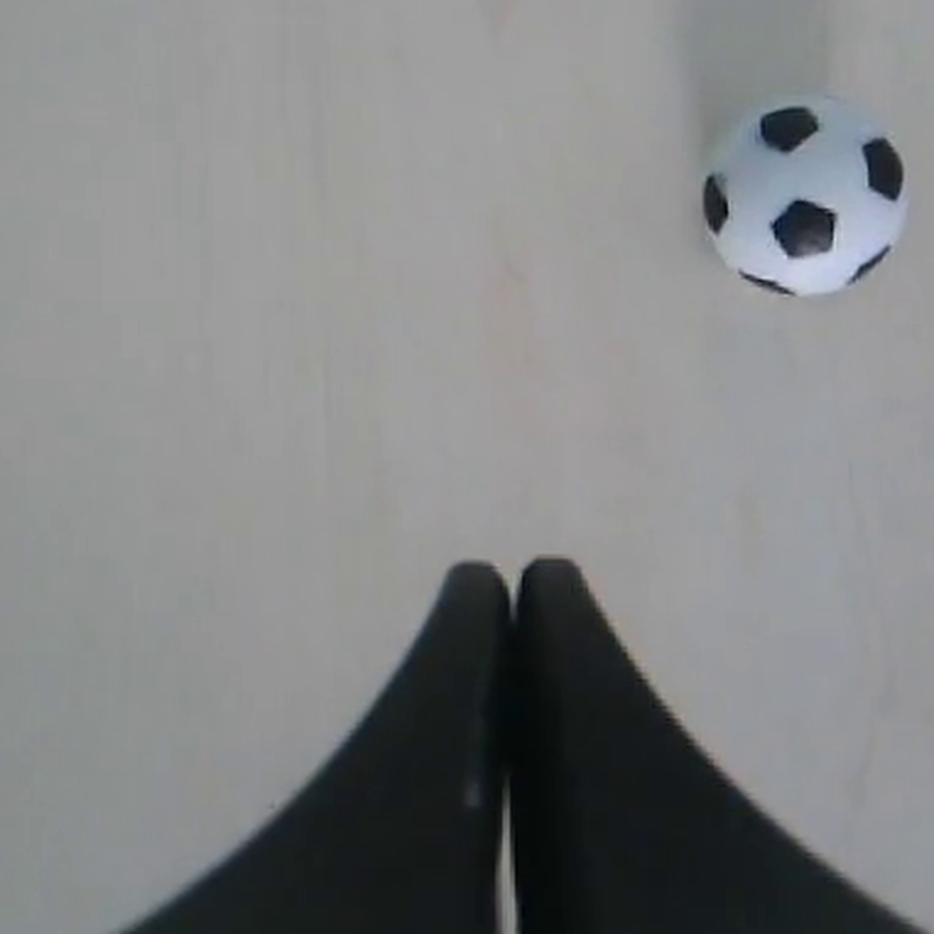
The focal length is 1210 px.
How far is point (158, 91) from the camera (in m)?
0.214
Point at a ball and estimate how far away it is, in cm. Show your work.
Pixel: (805, 187)
Edges: (704, 196), (905, 196)
Apparent size = 905 - 704 = 201 px
Actual size ≈ 3.3 cm
Depth = focal length × actual size / apparent size = 1210 × 3.3 / 201 = 19.9 cm
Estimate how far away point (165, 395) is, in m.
0.211
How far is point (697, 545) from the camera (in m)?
0.225
